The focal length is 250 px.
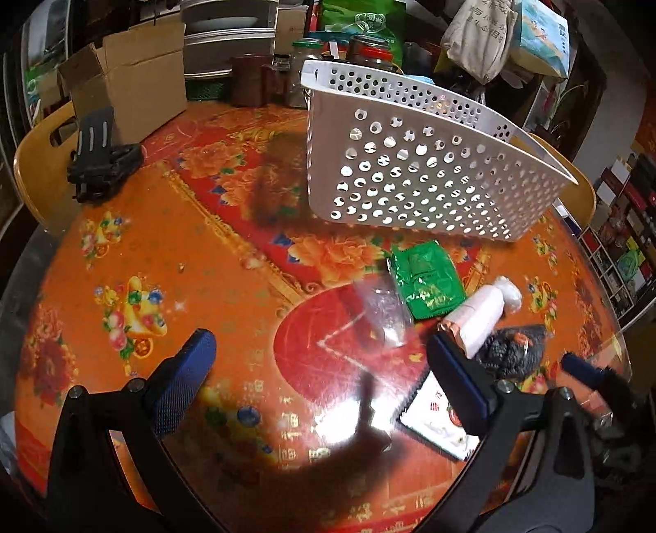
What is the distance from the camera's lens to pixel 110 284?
157 millimetres

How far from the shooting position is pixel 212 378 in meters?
0.134

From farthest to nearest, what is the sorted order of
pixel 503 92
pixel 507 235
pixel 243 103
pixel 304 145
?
1. pixel 503 92
2. pixel 243 103
3. pixel 304 145
4. pixel 507 235

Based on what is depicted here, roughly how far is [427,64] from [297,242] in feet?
4.039

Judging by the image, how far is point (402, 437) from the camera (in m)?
0.125

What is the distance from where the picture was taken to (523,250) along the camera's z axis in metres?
0.260

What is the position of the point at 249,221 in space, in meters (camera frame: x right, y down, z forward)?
(-0.066, -0.034, 0.223)

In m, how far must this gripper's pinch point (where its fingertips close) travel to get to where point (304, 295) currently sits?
0.055

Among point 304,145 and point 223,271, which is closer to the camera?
point 223,271

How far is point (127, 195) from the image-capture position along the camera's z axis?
8.92 inches

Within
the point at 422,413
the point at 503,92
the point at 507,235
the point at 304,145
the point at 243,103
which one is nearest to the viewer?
the point at 422,413

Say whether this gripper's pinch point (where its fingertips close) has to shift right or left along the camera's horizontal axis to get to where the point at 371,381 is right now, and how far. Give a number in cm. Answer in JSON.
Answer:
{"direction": "right", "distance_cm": 3.3}

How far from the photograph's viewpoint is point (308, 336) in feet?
0.537

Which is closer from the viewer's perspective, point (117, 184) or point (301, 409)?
point (301, 409)

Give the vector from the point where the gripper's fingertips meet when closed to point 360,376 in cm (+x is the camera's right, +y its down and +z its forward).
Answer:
(2.6, 4.2, 1.9)

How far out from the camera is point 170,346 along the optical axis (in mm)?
141

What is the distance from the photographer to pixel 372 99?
12.5cm

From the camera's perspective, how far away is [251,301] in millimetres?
174

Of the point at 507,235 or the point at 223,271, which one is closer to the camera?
the point at 223,271

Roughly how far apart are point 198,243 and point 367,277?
5.74 inches

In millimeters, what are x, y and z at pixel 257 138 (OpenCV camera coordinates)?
(-94, -175, 332)

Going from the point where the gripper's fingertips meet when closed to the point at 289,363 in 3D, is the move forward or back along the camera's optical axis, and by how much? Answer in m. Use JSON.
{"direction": "forward", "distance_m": 0.020}

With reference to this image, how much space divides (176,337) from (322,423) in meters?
0.111

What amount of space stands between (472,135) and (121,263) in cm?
29.8

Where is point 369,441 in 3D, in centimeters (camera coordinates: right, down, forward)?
(2.9, 11.2, 12.2)

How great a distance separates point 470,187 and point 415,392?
0.539 ft

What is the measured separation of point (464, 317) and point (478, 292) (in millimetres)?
38
